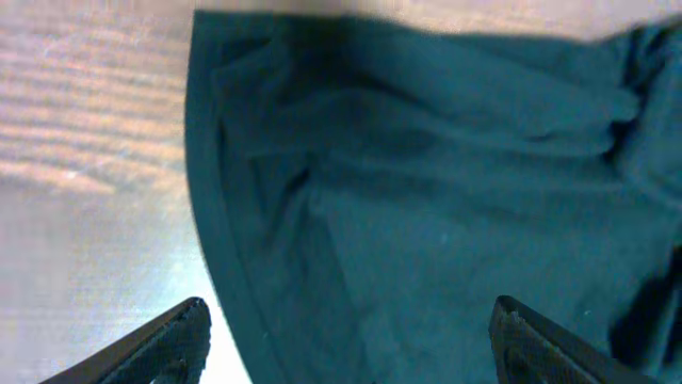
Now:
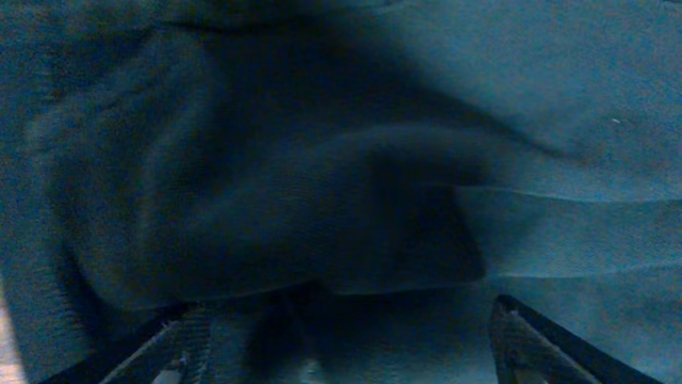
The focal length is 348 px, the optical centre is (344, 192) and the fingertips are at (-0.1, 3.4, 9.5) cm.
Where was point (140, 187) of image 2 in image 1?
[259, 98]
